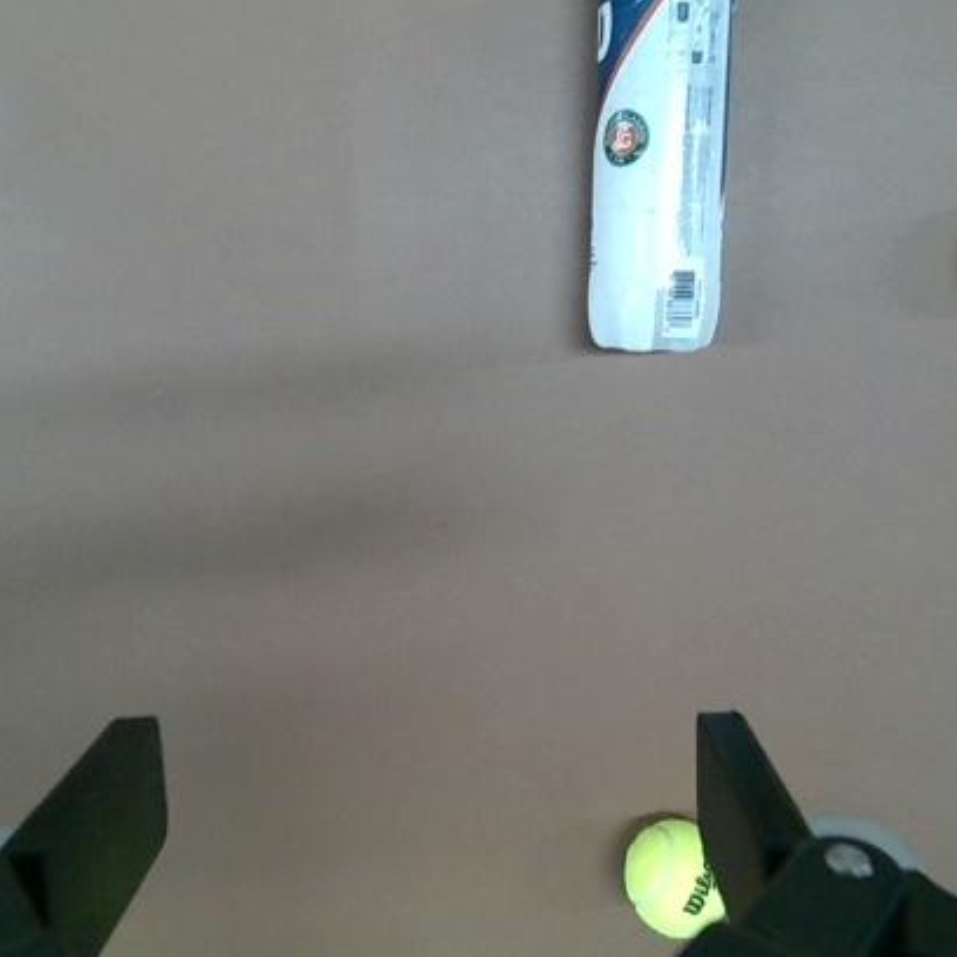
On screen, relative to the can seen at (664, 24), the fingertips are lower.
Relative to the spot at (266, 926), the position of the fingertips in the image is higher.
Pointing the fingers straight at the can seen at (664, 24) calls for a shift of 104 mm to the right and 217 mm up.
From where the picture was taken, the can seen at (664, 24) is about 471 mm away.
